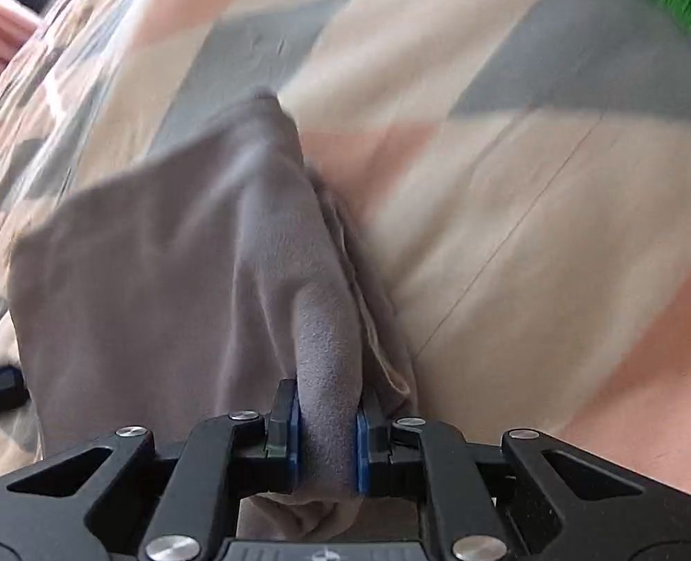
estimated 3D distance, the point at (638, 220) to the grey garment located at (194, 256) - 6.0 inches
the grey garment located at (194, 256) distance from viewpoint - 6.9 inches
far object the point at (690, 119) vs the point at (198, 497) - The point at (690, 119)
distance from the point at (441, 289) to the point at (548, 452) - 4.1 inches
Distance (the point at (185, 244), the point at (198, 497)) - 4.9 inches
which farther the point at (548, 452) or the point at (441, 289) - The point at (441, 289)
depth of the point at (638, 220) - 5.9 inches
